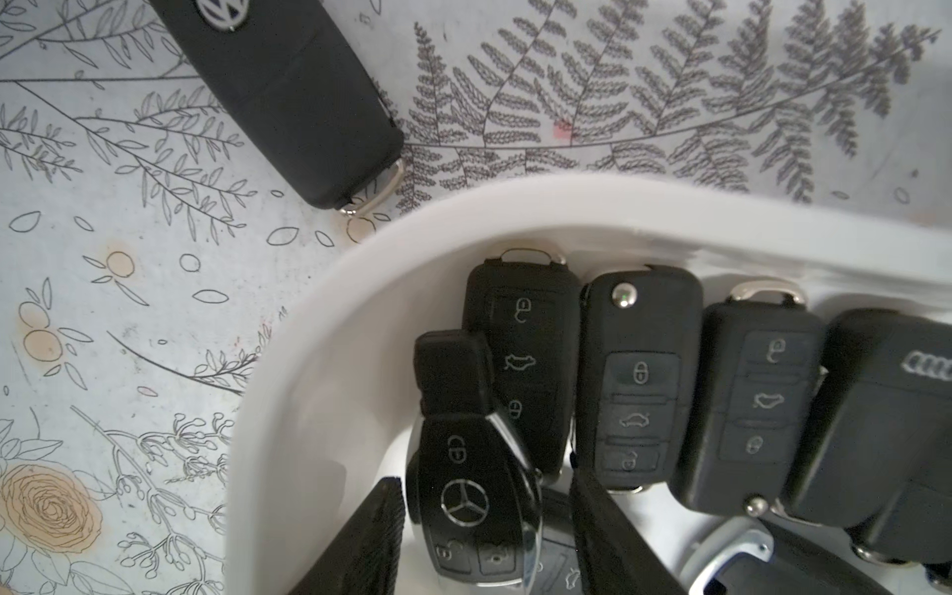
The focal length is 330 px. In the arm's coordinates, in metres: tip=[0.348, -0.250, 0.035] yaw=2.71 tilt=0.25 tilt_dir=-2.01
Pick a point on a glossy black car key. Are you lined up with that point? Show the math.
Glossy black car key: pixel (854, 432)
Going straight down, the gripper lands at: (481, 489)
Error right in the picture ≈ 0.104 m
Error up in the picture ≈ 0.015 m
Picture right, in the arm's axes = (cos(yaw), sin(yaw)) = (cos(2.71), sin(2.71)) = (-0.908, 0.418)
Picture up, in the arm's axes = (-sin(yaw), cos(yaw)) = (-0.418, -0.908)
Move = error right × picture right + error up × picture up = 0.104 × (-0.908, 0.418) + 0.015 × (-0.418, -0.908) = (-0.101, 0.030) m
Target = tip + move = (0.348, -0.250) + (-0.101, 0.030) = (0.247, -0.220) m
Length of the move = √((-0.101)² + 0.030²) = 0.105 m
Lined up (within 0.02 m)? 0.105 ≥ 0.02, so no
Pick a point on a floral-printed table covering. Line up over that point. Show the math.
Floral-printed table covering: pixel (163, 244)
Going straight down, the gripper lands at: (481, 489)
Error right in the picture ≈ -0.100 m
Error up in the picture ≈ 0.063 m
Picture right, in the arm's axes = (cos(yaw), sin(yaw)) = (cos(2.71), sin(2.71)) = (-0.908, 0.418)
Picture up, in the arm's axes = (-sin(yaw), cos(yaw)) = (-0.418, -0.908)
Move = error right × picture right + error up × picture up = -0.100 × (-0.908, 0.418) + 0.063 × (-0.418, -0.908) = (0.064, -0.099) m
Target = tip + move = (0.348, -0.250) + (0.064, -0.099) = (0.412, -0.349) m
Length of the move = √(0.064² + (-0.099)²) = 0.118 m
Lined up before the move (within 0.02 m)? 0.118 ≥ 0.02, so no
